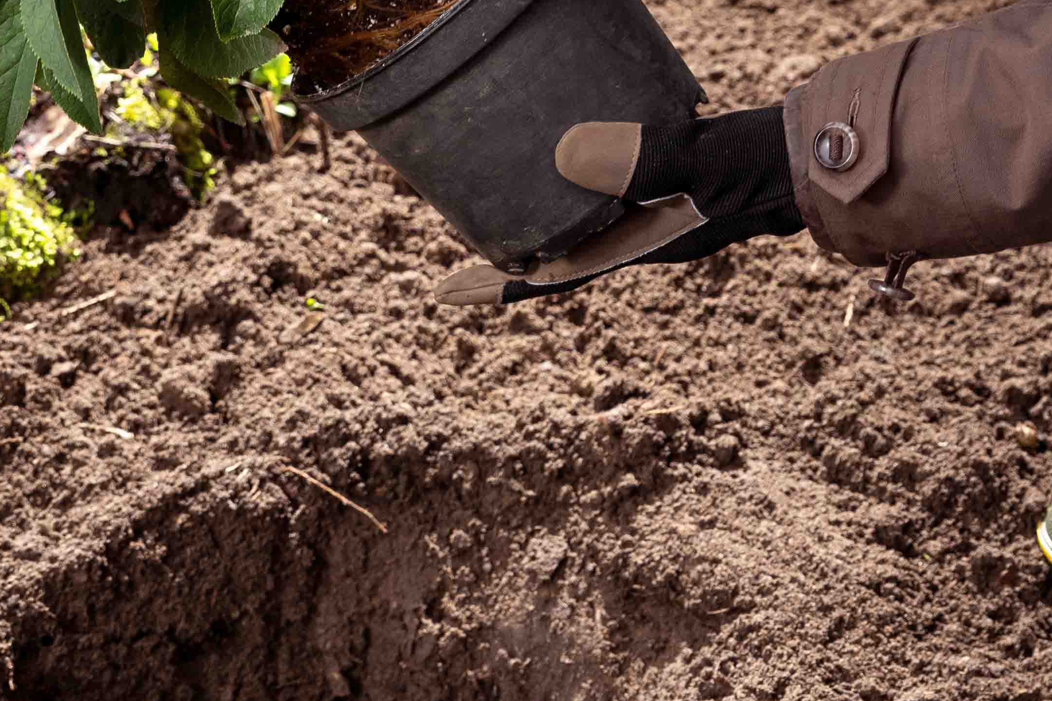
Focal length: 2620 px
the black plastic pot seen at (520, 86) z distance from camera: 126cm
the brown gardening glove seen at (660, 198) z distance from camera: 129cm
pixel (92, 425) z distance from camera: 156cm
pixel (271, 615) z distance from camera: 149cm
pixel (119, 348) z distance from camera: 161cm
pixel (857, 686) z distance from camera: 137cm
